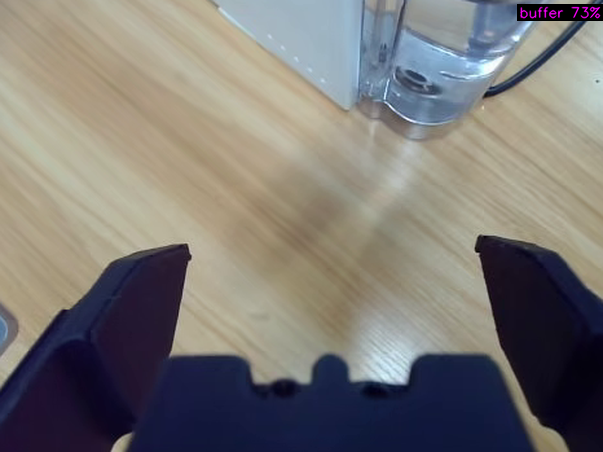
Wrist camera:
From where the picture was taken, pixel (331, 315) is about 26.0 centimetres away.
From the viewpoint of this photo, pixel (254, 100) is 29.1 centimetres away.
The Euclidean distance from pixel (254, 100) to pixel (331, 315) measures 16.4 centimetres.
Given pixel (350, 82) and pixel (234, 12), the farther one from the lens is pixel (234, 12).
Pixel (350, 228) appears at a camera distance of 26.9 centimetres.
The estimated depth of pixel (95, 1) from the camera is 31.8 centimetres.
